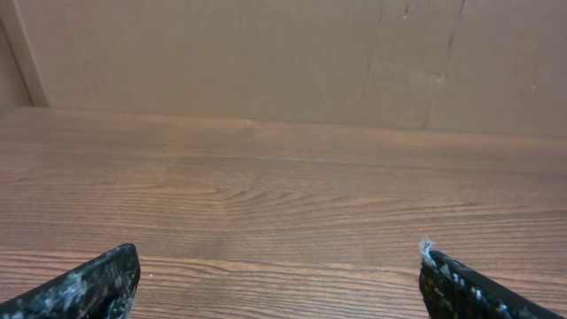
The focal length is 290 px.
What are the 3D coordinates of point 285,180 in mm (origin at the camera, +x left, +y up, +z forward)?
(-2, -30, 430)

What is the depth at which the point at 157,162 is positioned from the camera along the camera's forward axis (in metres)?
0.451

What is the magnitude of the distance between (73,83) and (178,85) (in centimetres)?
22.0

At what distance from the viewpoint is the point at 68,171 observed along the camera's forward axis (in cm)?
41.9

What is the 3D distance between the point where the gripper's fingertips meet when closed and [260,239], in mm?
238

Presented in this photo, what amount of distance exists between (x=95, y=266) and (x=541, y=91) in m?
0.791

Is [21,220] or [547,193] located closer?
[21,220]

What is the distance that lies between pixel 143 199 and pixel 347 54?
438mm

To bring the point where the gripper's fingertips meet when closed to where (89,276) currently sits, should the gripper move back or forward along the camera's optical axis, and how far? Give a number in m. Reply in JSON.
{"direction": "back", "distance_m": 0.024}

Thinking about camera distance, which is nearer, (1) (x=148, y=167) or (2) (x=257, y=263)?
(2) (x=257, y=263)

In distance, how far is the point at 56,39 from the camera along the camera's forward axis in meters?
0.546

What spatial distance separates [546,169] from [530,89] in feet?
0.611

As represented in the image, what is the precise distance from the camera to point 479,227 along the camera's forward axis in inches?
14.33

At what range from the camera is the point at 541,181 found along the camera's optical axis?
1.539 ft

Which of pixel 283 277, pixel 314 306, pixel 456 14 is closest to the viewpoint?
pixel 314 306

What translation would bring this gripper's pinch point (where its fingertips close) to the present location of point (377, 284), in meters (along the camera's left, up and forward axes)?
(-0.093, -0.089, 0.188)

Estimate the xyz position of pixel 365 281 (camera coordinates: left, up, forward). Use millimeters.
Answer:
(-81, -120, 285)

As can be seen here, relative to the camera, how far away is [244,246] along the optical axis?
1.033 feet

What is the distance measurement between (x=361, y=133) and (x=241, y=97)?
0.258 metres

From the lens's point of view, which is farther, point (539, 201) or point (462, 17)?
point (462, 17)

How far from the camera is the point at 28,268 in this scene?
0.276 m

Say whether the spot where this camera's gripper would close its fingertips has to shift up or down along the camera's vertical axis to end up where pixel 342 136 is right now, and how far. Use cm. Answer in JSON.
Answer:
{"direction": "up", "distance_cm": 8.0}

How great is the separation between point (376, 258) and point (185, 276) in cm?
20.0

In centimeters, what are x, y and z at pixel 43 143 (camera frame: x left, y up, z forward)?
(40.9, 2.9, 48.3)

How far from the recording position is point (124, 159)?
0.456m

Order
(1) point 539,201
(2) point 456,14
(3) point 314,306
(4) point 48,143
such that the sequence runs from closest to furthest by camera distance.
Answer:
(3) point 314,306 → (1) point 539,201 → (4) point 48,143 → (2) point 456,14

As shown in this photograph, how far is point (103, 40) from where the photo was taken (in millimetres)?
546
